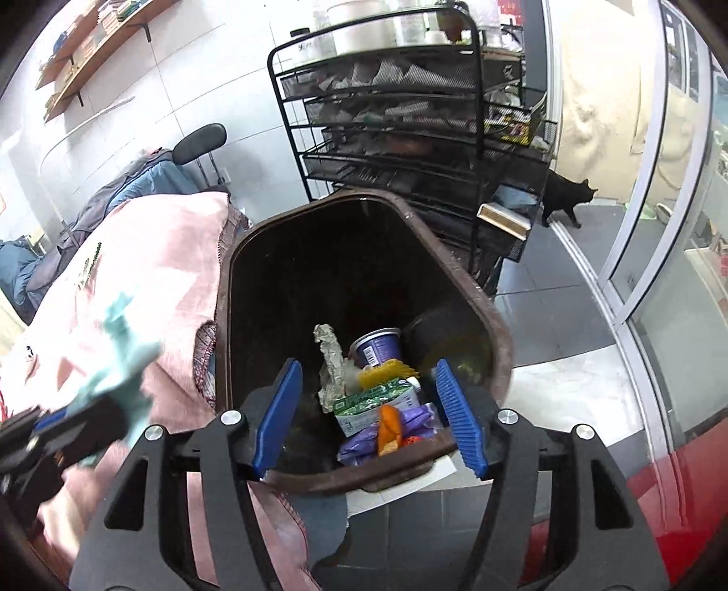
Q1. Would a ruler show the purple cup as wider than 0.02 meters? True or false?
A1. true

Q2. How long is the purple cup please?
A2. 0.084 meters

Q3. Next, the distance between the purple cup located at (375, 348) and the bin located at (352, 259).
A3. 0.144 meters

